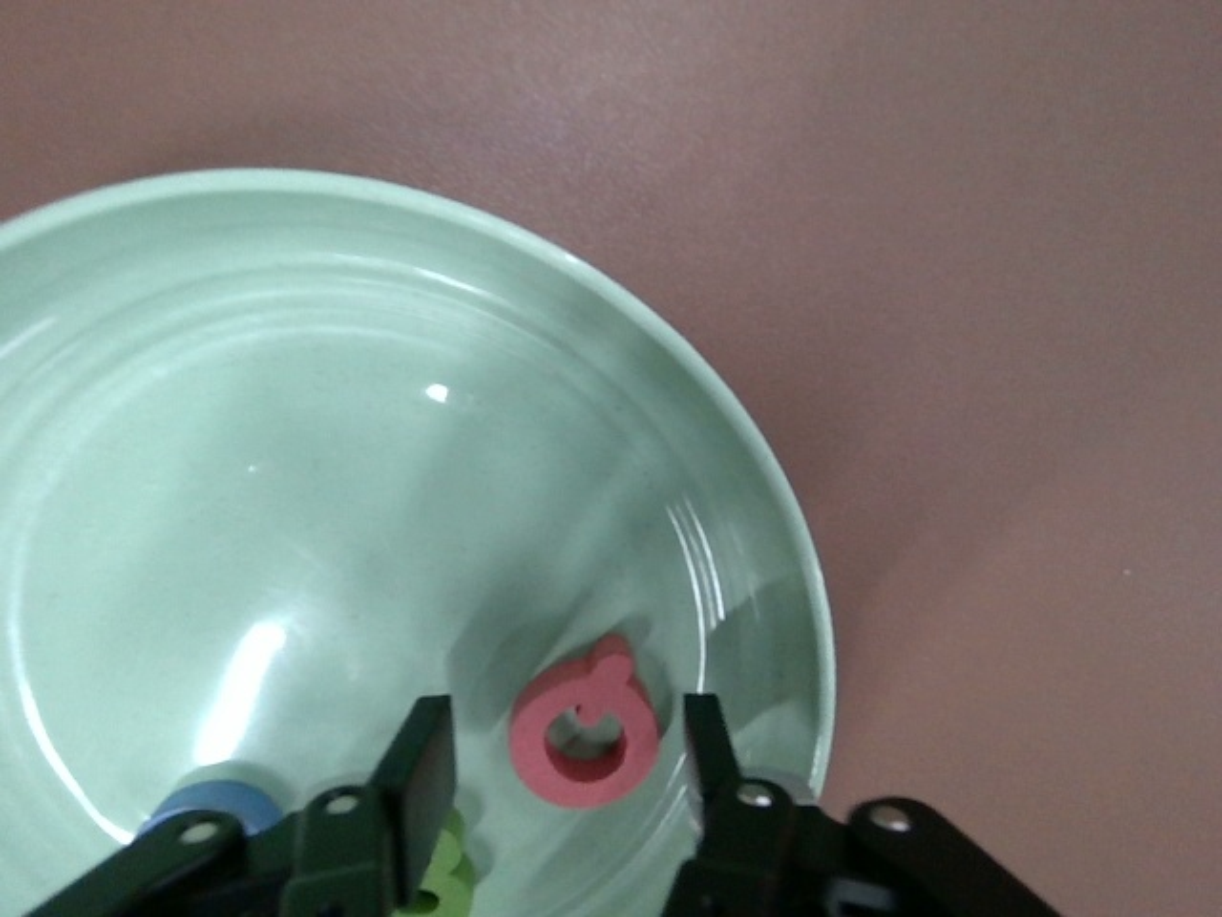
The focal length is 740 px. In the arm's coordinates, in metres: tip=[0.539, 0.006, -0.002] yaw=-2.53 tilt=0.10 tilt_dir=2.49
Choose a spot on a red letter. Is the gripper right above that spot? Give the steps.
Red letter: pixel (583, 728)
Going straight down, the gripper lands at: (566, 728)
Error right in the image: about 0.004 m
Error up in the image: about 0.000 m
Image right, in the arm's axes = (cos(yaw), sin(yaw)) = (cos(-2.53), sin(-2.53)) = (-0.819, -0.574)
Image up, in the arm's axes = (-sin(yaw), cos(yaw)) = (0.574, -0.819)
Move = error right * image right + error up * image up = 0.004 * (-0.819, -0.574) + 0.000 * (0.574, -0.819) = (-0.003, -0.002) m
Target = tip + move = (0.539, 0.006) + (-0.003, -0.002) = (0.536, 0.004) m
Length of the move = sqrt((-0.003)^2 + (-0.002)^2) = 0.004 m
Lined up (within 0.02 m)? 0.004 < 0.02, so yes
